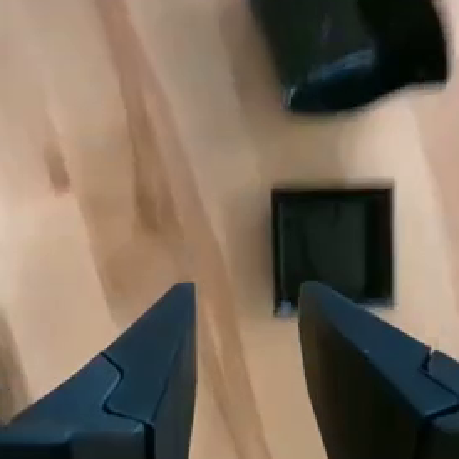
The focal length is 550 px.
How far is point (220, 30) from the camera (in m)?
0.26
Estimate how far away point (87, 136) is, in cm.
25.1
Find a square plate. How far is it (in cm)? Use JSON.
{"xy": [334, 245], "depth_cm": 26.4}
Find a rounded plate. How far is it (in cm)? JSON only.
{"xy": [347, 14], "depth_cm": 26.9}
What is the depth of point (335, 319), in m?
0.09
